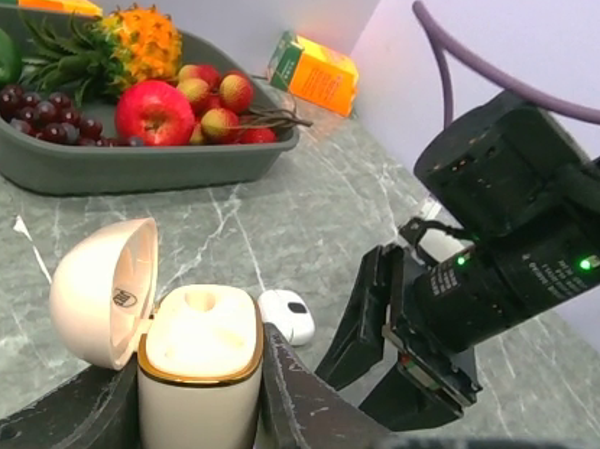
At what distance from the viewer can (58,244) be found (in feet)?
1.431

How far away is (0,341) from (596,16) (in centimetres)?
75.8

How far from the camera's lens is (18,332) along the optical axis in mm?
357

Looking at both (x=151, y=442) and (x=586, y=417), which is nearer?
(x=151, y=442)

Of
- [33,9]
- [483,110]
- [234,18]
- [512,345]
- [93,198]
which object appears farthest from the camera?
[234,18]

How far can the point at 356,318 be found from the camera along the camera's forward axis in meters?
0.403

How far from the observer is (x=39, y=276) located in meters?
0.403

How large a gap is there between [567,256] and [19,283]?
1.158 ft

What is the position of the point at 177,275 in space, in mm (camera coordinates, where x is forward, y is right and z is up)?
(475, -105, -43)

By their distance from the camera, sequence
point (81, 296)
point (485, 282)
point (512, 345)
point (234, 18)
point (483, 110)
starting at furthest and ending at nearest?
point (234, 18) > point (512, 345) > point (485, 282) > point (483, 110) > point (81, 296)

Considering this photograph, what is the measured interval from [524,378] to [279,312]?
0.968ft

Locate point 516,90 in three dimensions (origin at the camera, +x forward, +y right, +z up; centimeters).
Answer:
(31.1, 11.1, 6.9)

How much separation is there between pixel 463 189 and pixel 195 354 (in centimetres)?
24.3

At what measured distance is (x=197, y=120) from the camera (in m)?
0.616

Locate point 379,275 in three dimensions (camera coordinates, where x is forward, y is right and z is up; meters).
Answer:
(0.402, 0.055, -0.036)

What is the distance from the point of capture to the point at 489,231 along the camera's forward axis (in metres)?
0.325

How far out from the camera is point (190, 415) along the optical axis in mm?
95

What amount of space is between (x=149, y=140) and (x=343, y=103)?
457mm

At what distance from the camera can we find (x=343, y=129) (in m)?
0.902

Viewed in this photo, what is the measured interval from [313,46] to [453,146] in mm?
649

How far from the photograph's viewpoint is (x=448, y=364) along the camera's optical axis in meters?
0.364

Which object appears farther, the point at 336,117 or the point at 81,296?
the point at 336,117

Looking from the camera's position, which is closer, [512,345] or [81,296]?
[81,296]
